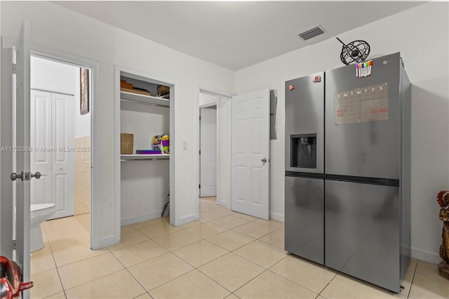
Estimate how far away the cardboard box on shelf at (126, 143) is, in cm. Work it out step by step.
Opposite edges: (127, 133), (127, 154)
Actual size ≈ 30.5 cm
Apparent size = 154 − 133 = 21 px
Focal length ≈ 220 px
Distance from the camera = focal length × actual size / apparent size = 220 × 30.5 / 21 = 319.5 cm
